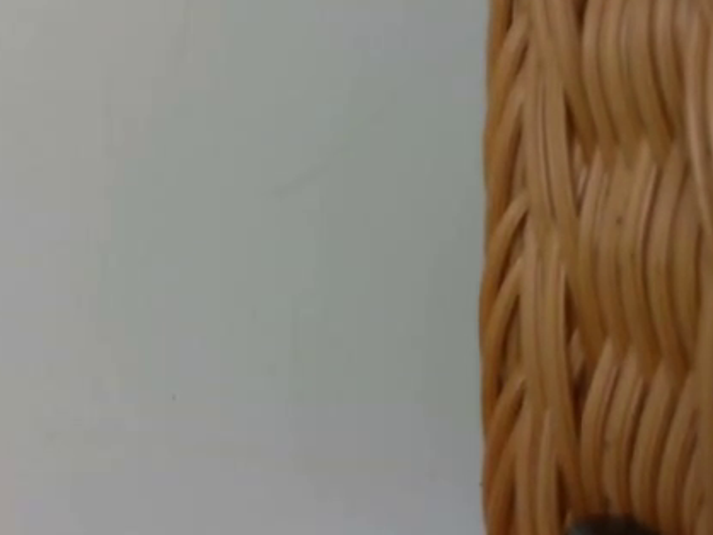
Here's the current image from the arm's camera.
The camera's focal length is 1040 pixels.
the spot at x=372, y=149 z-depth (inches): 10
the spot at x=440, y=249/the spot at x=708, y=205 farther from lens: spot at x=440, y=249
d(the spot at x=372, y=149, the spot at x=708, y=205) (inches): 6
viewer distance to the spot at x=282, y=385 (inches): 10
